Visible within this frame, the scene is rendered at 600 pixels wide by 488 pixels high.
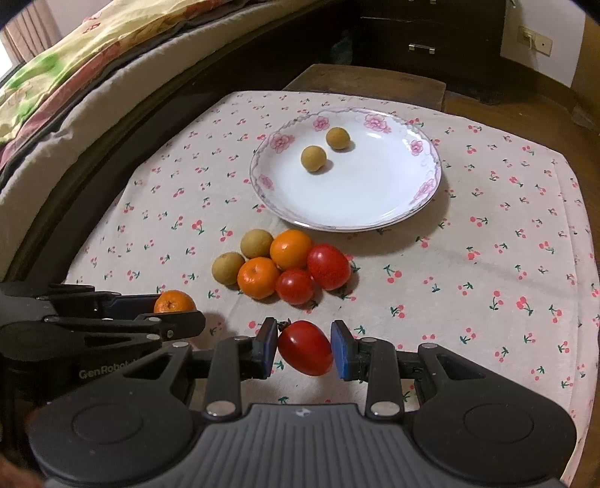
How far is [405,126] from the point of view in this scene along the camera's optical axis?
0.896 feet

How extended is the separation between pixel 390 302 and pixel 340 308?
1.61 inches

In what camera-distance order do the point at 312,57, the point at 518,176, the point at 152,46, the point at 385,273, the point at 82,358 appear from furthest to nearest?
the point at 312,57 > the point at 152,46 > the point at 518,176 > the point at 385,273 > the point at 82,358

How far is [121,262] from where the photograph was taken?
10.99 inches

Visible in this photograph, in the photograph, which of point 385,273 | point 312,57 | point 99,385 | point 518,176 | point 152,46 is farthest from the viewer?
point 312,57

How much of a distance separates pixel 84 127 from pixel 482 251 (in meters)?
0.49

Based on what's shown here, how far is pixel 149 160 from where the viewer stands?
14.20 inches

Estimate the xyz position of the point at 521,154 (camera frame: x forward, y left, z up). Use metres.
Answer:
(0.263, -0.287, 0.140)

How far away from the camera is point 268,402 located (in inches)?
7.52

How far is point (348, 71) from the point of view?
0.45m

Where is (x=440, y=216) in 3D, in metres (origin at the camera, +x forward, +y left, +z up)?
(0.244, -0.132, 0.043)

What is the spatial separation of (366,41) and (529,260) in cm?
100.3

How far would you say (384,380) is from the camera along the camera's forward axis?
70 mm

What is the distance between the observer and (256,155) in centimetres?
27.8

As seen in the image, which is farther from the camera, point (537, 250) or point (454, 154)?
point (454, 154)

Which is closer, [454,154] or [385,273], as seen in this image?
[385,273]

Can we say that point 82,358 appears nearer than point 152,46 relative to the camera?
Yes

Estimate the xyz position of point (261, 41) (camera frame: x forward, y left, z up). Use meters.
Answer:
(0.491, 0.094, 0.504)

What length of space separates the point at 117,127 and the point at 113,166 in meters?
0.07

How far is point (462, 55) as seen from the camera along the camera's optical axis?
2.153 ft

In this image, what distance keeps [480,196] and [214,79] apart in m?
0.48

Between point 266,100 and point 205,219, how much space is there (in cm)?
25.7

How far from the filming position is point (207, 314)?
0.24 meters
